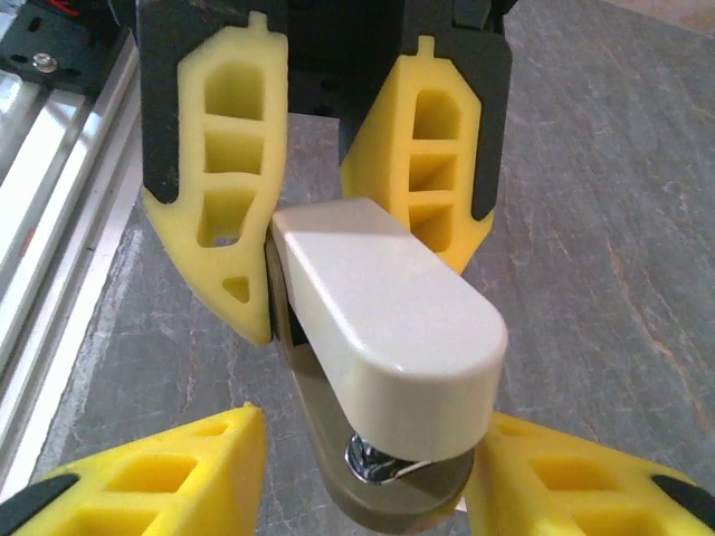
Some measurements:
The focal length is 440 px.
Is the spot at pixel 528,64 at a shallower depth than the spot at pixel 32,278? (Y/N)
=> N
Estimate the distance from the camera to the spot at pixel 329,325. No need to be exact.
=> It's about 63 mm away.
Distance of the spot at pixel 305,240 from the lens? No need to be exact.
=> That's 78 mm.
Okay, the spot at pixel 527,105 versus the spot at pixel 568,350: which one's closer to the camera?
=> The spot at pixel 568,350 is in front.
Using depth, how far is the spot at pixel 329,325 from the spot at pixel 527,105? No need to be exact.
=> About 442 mm, straight-line.
